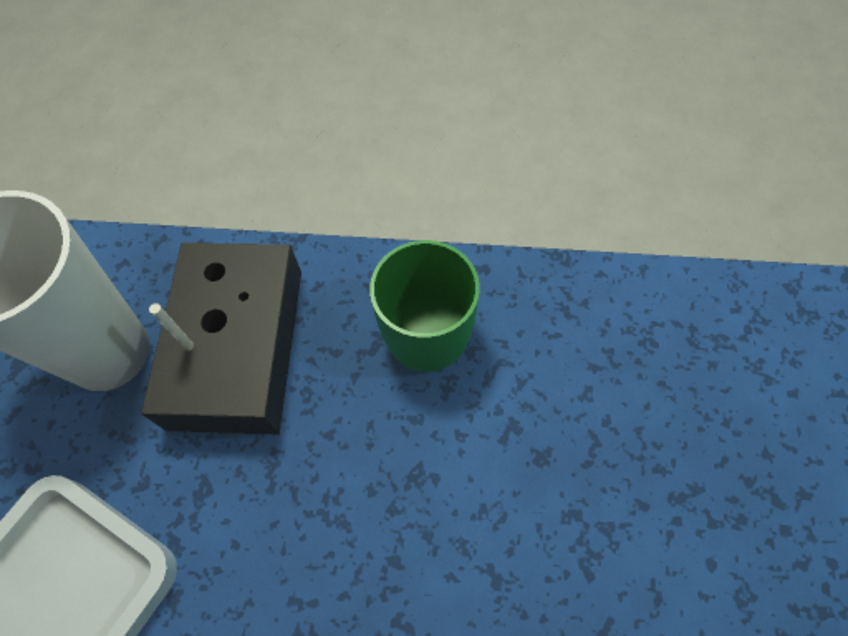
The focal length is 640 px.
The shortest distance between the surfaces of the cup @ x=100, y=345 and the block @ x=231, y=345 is 1.7 centimeters.
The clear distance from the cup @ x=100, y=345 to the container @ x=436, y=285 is 12.8 centimeters.
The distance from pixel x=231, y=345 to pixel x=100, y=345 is 6.2 centimeters.
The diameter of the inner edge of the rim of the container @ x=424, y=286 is 5.1 centimeters.
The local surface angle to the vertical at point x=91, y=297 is 6 deg.
